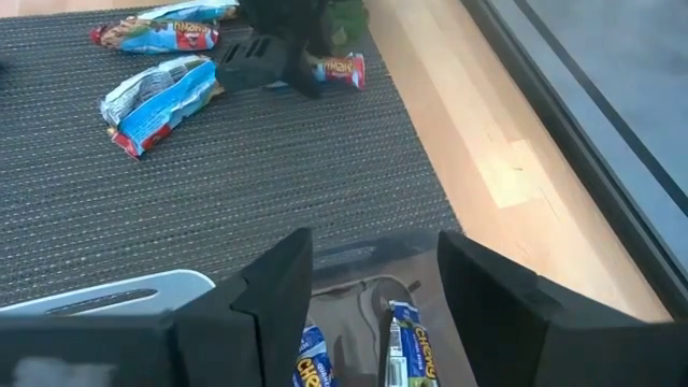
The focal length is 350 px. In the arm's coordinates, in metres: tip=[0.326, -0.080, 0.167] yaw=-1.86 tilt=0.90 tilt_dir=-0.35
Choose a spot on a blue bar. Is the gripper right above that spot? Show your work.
Blue bar: pixel (313, 370)
Where the gripper would land: (336, 340)
Offset right in the image ≈ -0.016 m
Offset up in the image ≈ -0.023 m
Image right, in the arm's axes = (cos(yaw), sin(yaw)) = (cos(-1.86), sin(-1.86)) = (-0.285, -0.958)
Image up, in the arm's axes = (-sin(yaw), cos(yaw)) = (0.958, -0.285)
Move = offset right · image right + offset up · image up = -0.016 · (-0.285, -0.958) + (-0.023) · (0.958, -0.285) = (-0.017, 0.022) m
Target = tip + move = (0.326, -0.080) + (-0.017, 0.022) = (0.309, -0.058) m
Distance to move = √((-0.017)² + 0.022²) = 0.028 m
Lined up (within 0.02 m)? 0.028 ≥ 0.02, so no
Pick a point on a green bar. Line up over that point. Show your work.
Green bar: pixel (409, 349)
Where the gripper would land: (336, 340)
Offset right in the image ≈ 0.047 m
Offset up in the image ≈ -0.009 m
Image right, in the arm's axes = (cos(yaw), sin(yaw)) = (cos(-1.86), sin(-1.86)) = (-0.285, -0.958)
Image up, in the arm's axes = (-sin(yaw), cos(yaw)) = (0.958, -0.285)
Move = offset right · image right + offset up · image up = 0.047 · (-0.285, -0.958) + (-0.009) · (0.958, -0.285) = (-0.022, -0.042) m
Target = tip + move = (0.326, -0.080) + (-0.022, -0.042) = (0.304, -0.122) m
Distance to move = √((-0.022)² + (-0.042)²) = 0.047 m
Lined up already (within 0.02 m)? 0.047 ≥ 0.02, so no
